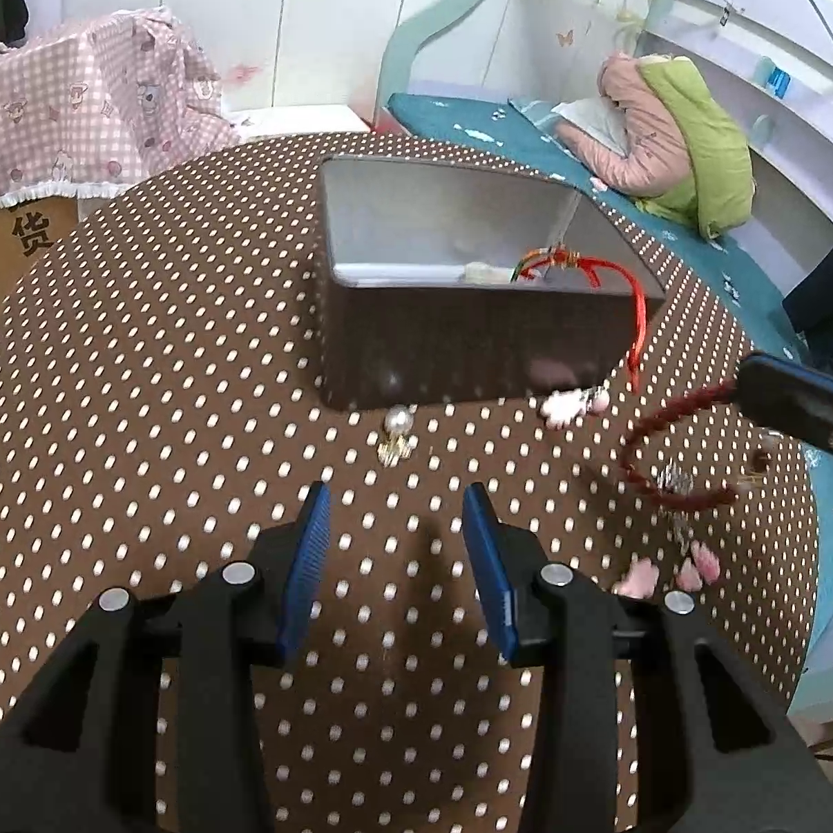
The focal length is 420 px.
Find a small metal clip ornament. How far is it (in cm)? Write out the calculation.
Location: (395, 447)
Endpoints: (395, 406), (395, 466)
Apparent span = 466 - 406 = 60 px
Real span: about 2.4 cm
Depth = focal length * real span / apparent span = 420 * 2.4 / 60 = 16.8 cm
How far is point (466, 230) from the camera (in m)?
0.216
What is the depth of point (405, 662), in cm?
11.9
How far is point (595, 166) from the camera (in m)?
1.125
